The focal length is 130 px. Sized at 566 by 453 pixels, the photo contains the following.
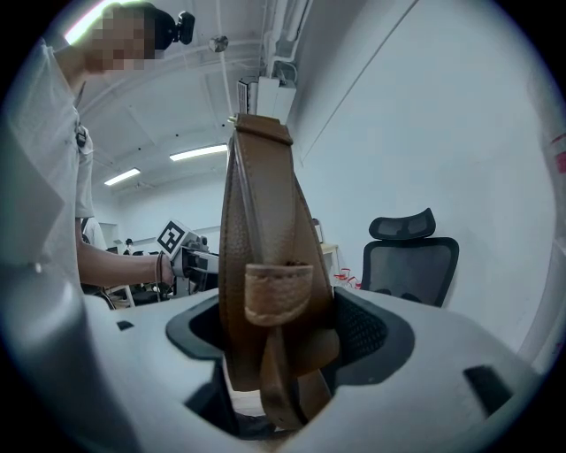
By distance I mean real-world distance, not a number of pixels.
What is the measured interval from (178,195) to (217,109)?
2663 millimetres

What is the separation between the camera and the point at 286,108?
1.66 m

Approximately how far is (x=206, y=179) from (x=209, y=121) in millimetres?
1756

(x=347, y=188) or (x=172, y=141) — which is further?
(x=172, y=141)

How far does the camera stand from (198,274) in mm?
246

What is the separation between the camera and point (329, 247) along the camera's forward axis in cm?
156.6

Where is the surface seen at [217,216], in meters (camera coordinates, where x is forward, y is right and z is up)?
(3.478, -1.858, 0.185)

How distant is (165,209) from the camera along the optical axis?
316.1 cm

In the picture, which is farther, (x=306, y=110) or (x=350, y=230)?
(x=306, y=110)

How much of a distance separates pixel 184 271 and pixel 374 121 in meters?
1.29

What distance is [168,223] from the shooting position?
0.23m

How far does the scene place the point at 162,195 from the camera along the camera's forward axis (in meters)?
3.15

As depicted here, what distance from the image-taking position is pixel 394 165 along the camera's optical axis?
68.0 cm

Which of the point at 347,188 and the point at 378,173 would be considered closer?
the point at 378,173

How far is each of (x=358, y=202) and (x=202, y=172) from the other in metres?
4.02

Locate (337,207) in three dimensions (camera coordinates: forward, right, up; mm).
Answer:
(1439, 602, 175)

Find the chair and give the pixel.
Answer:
(411, 261)

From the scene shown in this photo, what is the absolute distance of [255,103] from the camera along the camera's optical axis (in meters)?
1.53
